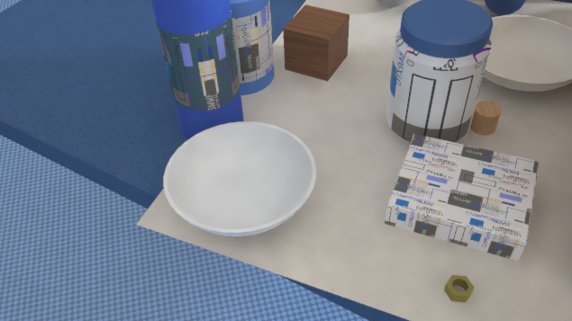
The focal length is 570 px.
point-to-point distance point <64, 5>–the bowl at <535, 53>	54.5 cm
sensor-to-bowl at <535, 53> distance	58.0 cm
point <240, 217> depth value	44.4 cm
the box at <465, 196> distance to camera	42.6 cm
